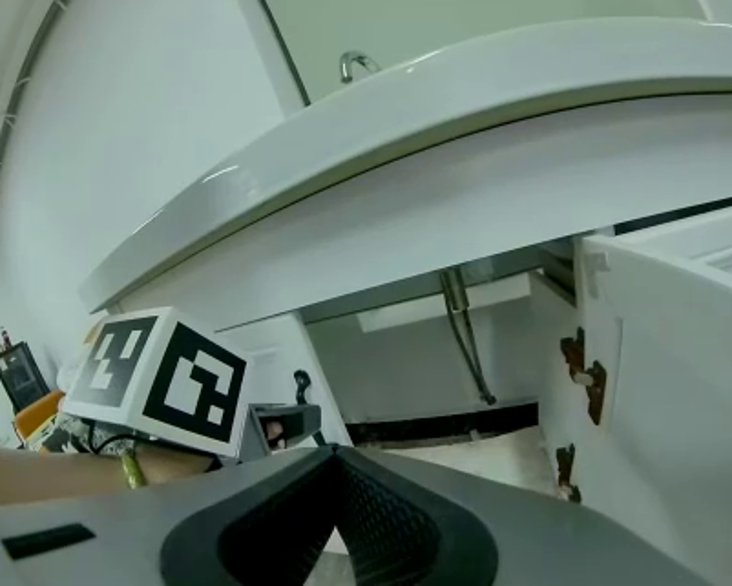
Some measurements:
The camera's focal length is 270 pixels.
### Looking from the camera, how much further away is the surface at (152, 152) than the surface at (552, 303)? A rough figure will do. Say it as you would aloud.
four hundred seventeen millimetres

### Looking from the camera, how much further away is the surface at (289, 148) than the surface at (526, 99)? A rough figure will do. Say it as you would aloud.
thirty-seven millimetres

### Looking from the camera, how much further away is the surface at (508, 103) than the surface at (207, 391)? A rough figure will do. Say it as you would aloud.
twenty-one millimetres

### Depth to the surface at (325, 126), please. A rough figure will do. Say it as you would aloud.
one hundred seventy-one millimetres

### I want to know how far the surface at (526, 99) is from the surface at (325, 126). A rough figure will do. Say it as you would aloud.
one hundred thirty millimetres

